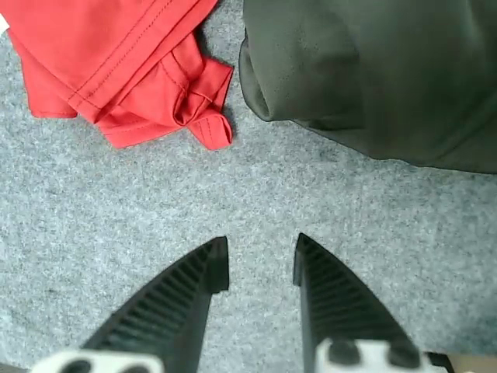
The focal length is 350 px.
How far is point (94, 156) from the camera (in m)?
0.252
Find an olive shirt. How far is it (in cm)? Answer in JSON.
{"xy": [373, 70], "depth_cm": 15.3}
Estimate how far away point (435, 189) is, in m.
0.208
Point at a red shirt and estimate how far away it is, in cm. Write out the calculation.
Pixel: (125, 63)
Endpoints: (23, 74), (231, 74)
Apparent span = 231 − 23 = 208 px
Actual span ≈ 12.4 cm
Distance from the camera = focal length × actual span / apparent span = 350 × 12.4 / 208 = 20.9 cm
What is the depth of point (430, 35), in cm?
14.9
